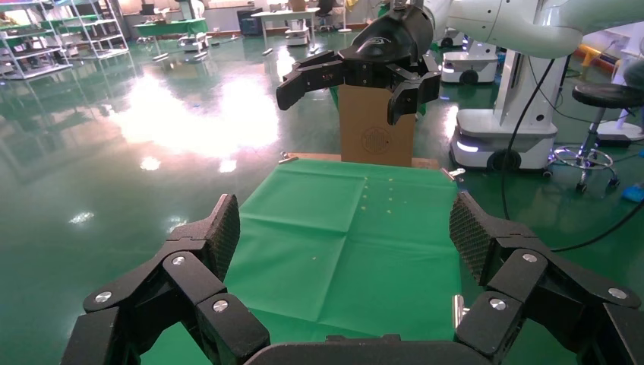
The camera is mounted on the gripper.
Input: The spot at pixel (x=255, y=279) vs the spot at pixel (x=369, y=178): is the first one farther from the camera?
Output: No
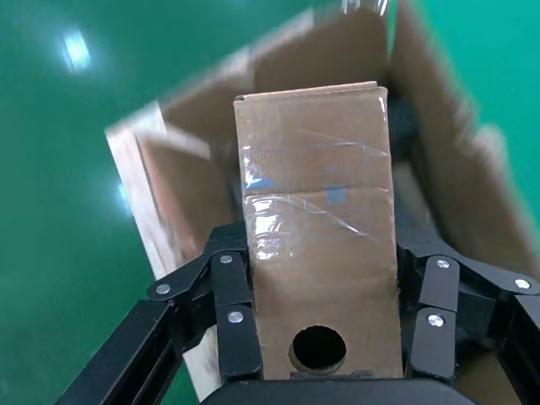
Input: The spot at pixel (x=530, y=29) vs the spot at pixel (x=73, y=262): is the first one farther from the camera?
Output: No
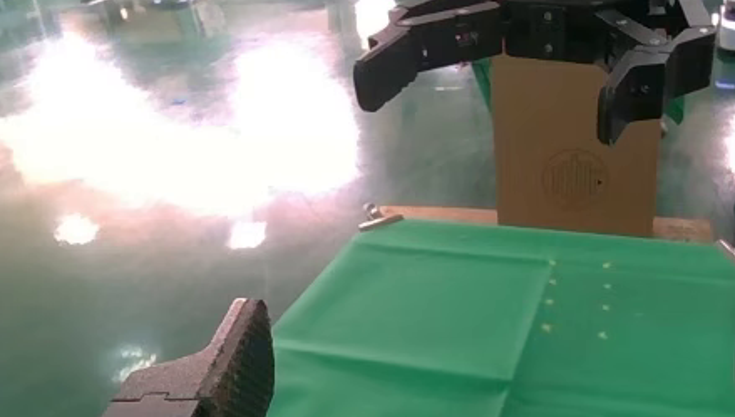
Input: The spot at pixel (x=620, y=188) vs the spot at pixel (x=682, y=377): is the first one farther from the camera?
Output: Yes
